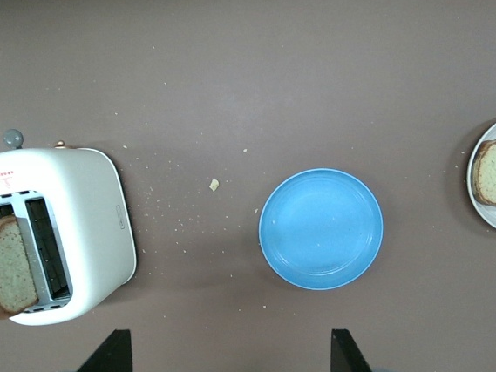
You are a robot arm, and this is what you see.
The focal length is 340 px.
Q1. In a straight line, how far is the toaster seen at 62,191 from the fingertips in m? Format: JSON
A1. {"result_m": 0.331}

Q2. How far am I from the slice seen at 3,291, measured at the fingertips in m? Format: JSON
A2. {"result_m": 0.333}

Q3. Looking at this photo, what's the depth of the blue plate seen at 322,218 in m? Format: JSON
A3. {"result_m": 0.553}

